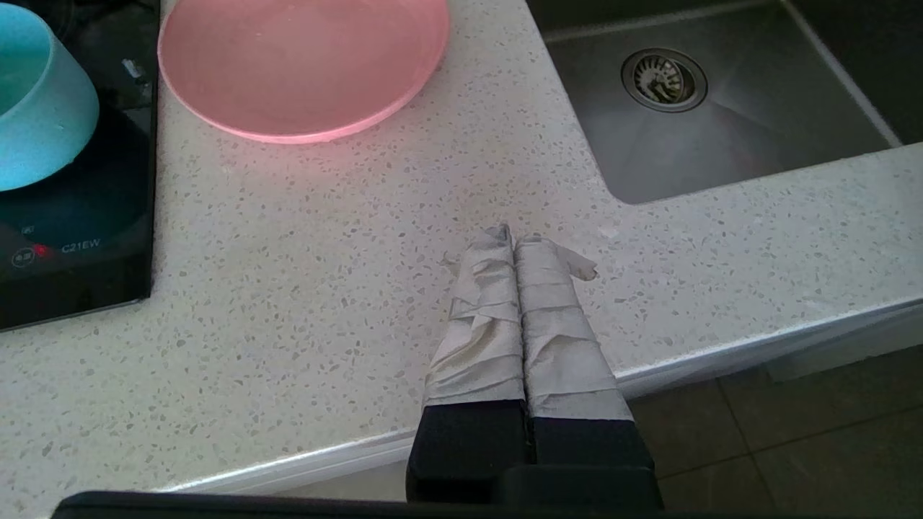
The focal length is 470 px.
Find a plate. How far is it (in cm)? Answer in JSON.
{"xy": [303, 65], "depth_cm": 34.2}
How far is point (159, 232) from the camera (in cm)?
28.9
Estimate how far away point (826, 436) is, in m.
1.038
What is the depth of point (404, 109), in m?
0.334
